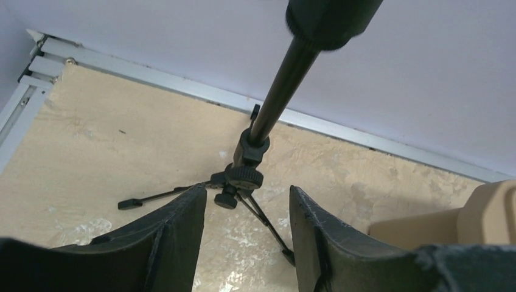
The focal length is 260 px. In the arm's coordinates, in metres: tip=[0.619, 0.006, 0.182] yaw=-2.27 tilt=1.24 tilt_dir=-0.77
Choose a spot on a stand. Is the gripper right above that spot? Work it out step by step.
Stand: at (325, 21)
Where the gripper would land: (223, 222)
Gap right in the picture ≈ 0.003 m
Gap up in the picture ≈ 0.022 m
Picture right, in the arm's axes = (cos(yaw), sin(yaw)) = (cos(-2.27), sin(-2.27)) = (-0.644, -0.765)
Picture up, in the arm's axes = (-sin(yaw), cos(yaw)) = (0.765, -0.644)
Move = gap right · picture right + gap up · picture up = 0.003 · (-0.644, -0.765) + 0.022 · (0.765, -0.644) = (0.015, -0.016) m
New position = tip + move = (0.619, 0.006) + (0.015, -0.016) = (0.634, -0.010) m
Distance to move = √(0.015² + (-0.016)²) = 0.022 m
Lined up (within 0.02 m)? 0.022 ≥ 0.02, so no
